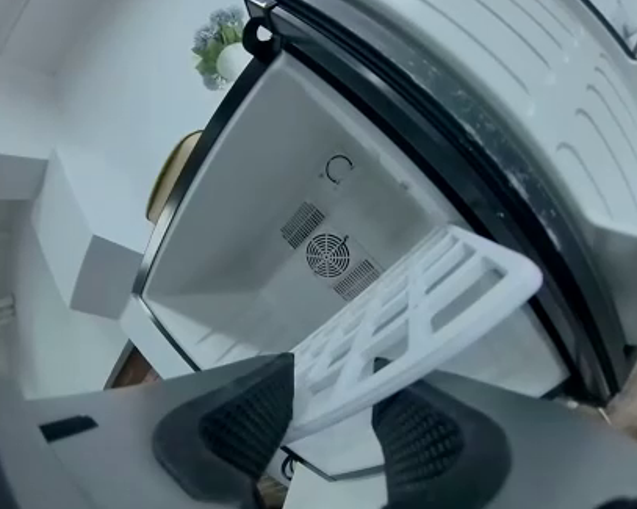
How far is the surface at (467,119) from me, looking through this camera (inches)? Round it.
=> Approximately 4 in
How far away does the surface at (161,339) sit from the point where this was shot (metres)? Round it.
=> Approximately 0.76 m
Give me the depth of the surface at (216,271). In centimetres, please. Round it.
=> Approximately 42 cm
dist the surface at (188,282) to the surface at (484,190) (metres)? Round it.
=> Approximately 0.40 m
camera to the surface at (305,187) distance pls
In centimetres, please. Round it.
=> Approximately 39 cm
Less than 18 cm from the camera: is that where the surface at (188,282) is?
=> No
